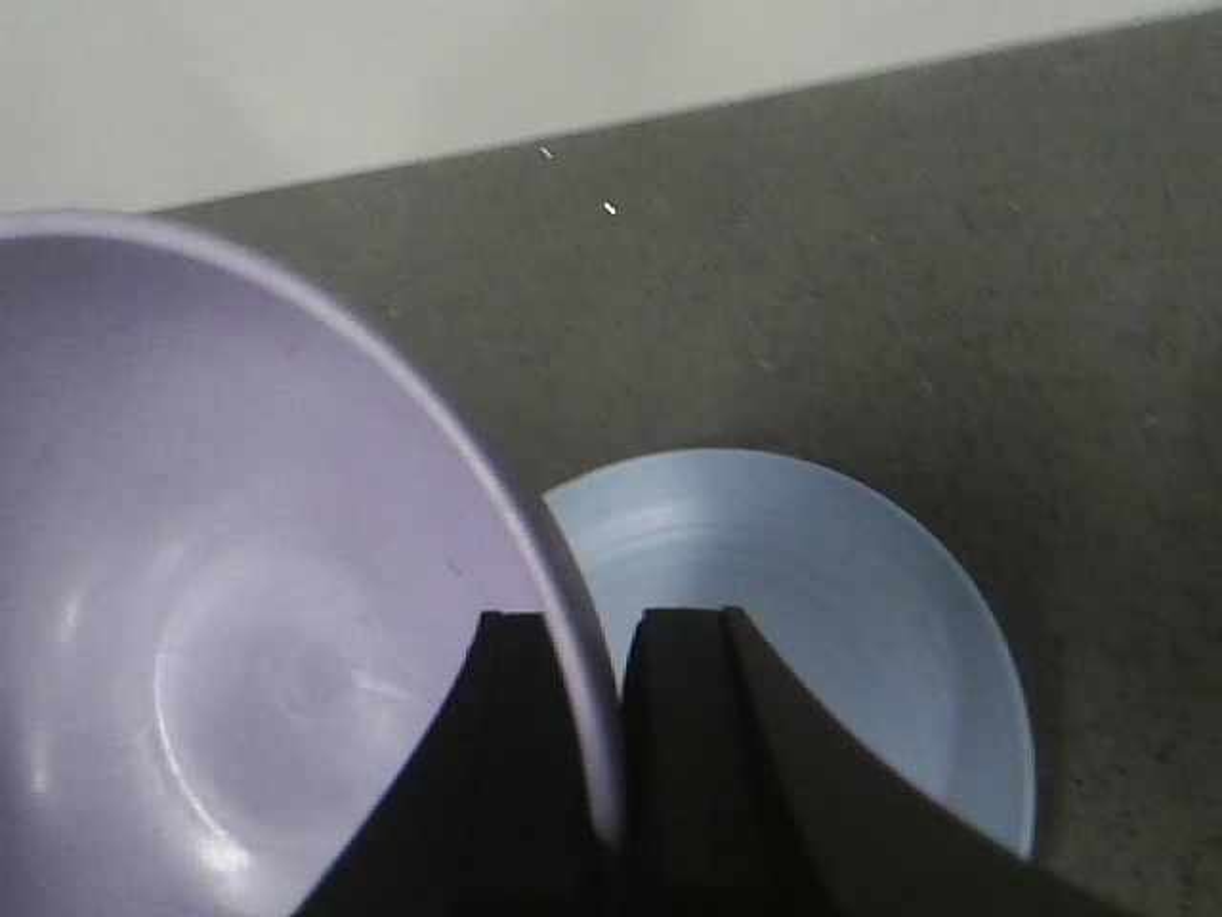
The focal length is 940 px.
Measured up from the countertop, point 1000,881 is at 8.9 inches.
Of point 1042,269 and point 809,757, point 1042,269 is lower.
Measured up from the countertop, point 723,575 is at 0.9 inches.
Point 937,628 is 0.7 inches above the countertop.
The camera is 11.9 inches above the countertop.
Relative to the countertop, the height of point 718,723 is 8.5 inches.
